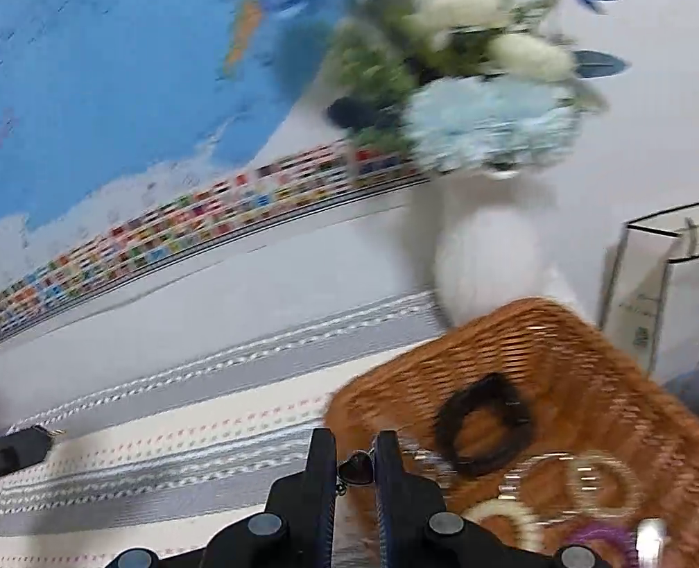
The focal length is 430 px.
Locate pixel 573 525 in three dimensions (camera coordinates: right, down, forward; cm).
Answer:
(13.0, 13.5, 19.1)

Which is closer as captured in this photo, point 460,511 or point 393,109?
point 460,511

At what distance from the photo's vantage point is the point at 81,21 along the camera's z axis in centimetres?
25.8

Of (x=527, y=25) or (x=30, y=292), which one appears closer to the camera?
(x=527, y=25)

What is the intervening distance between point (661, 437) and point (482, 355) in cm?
14.3

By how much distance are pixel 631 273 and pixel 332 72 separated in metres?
0.383

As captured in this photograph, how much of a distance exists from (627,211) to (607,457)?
31.7cm

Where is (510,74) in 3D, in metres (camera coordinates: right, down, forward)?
(0.099, -0.134, 0.231)

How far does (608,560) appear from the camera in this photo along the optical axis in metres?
0.169

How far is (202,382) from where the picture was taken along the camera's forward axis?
41.3 cm

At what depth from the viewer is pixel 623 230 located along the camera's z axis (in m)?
0.389

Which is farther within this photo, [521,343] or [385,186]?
[385,186]

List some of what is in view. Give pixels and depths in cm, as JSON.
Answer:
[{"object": "dark earring", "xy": [356, 467], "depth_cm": 12.3}, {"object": "basket", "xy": [601, 358], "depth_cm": 24.4}]

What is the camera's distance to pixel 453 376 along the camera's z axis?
29.5 centimetres

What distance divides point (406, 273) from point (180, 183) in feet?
0.772

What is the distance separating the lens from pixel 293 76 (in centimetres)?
31.9

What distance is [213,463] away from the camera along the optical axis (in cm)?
33.7

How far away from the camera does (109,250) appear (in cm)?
37.2
